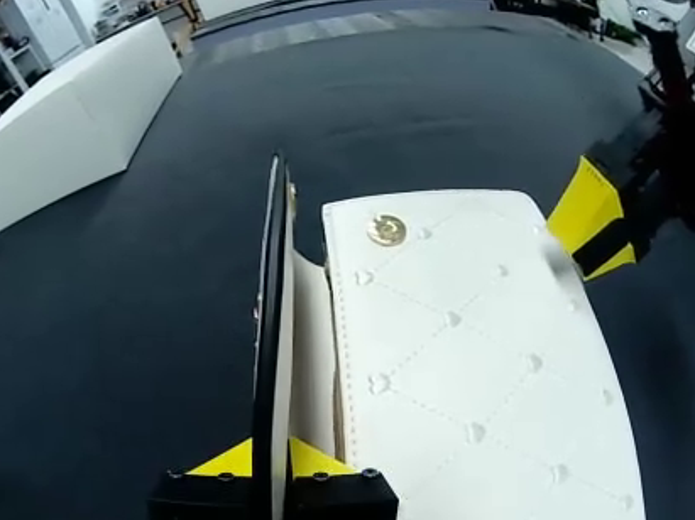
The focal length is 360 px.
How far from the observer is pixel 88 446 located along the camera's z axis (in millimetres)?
171

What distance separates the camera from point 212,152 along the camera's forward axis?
373mm

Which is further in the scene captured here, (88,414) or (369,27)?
(369,27)

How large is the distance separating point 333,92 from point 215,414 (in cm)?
40.4

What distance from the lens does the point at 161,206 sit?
32.3cm

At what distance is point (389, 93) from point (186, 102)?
0.322m

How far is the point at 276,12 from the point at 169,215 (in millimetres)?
1005

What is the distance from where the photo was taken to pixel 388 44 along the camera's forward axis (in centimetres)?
55.5

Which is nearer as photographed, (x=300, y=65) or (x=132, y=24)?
(x=300, y=65)

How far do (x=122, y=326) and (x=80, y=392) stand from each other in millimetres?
64

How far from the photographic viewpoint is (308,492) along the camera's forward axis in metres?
0.075

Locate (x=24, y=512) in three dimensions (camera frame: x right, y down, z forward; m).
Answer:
(-0.233, 0.184, 0.130)

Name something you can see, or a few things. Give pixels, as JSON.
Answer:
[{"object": "quilted panel", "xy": [476, 387]}]

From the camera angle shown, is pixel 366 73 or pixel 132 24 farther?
pixel 132 24

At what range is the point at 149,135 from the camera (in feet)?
1.463

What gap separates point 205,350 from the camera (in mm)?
216

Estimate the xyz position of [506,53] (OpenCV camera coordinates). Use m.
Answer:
(0.304, -0.377, 0.522)

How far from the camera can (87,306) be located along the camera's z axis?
0.828ft
